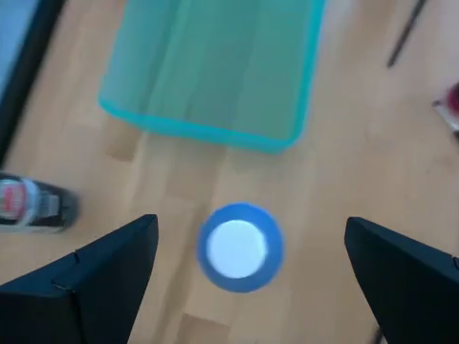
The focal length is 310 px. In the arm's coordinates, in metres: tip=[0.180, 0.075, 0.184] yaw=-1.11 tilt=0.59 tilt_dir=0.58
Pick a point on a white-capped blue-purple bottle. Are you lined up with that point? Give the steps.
White-capped blue-purple bottle: at (239, 246)
Where the gripper would land: (250, 234)
Error right in the image ≈ -0.005 m
Error up in the image ≈ -0.005 m
Image right, in the arm's axes = (cos(yaw), sin(yaw)) = (cos(-1.11), sin(-1.11)) = (0.445, -0.896)
Image up, in the arm's axes = (-sin(yaw), cos(yaw)) = (0.896, 0.445)
Move = error right · image right + error up · image up = -0.005 · (0.445, -0.896) + (-0.005) · (0.896, 0.445) = (-0.007, 0.002) m
Goal = tip + move = (0.180, 0.075) + (-0.007, 0.002) = (0.173, 0.077) m
Distance to move = √((-0.007)² + 0.002²) = 0.007 m
Lined up (within 0.02 m)? 0.007 < 0.02, so yes
